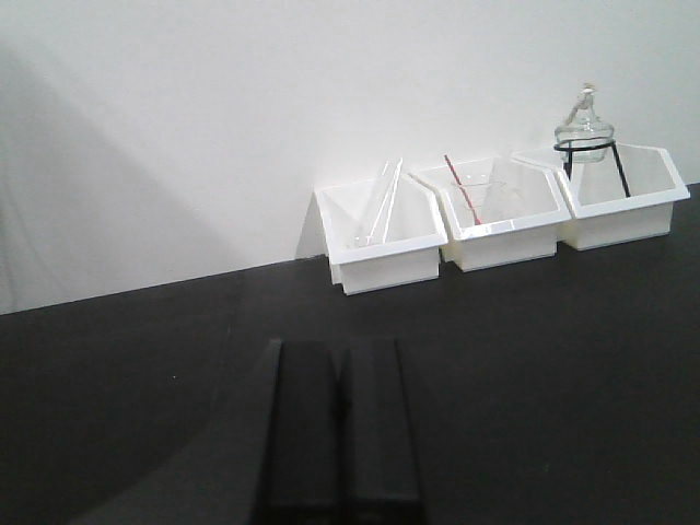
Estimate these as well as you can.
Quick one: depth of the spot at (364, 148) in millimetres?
875
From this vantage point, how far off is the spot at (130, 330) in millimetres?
721
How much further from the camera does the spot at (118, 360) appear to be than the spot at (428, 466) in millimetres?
564
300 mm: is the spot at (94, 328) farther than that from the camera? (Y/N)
Y
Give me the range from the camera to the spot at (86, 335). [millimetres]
732
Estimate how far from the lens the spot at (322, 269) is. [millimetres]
832
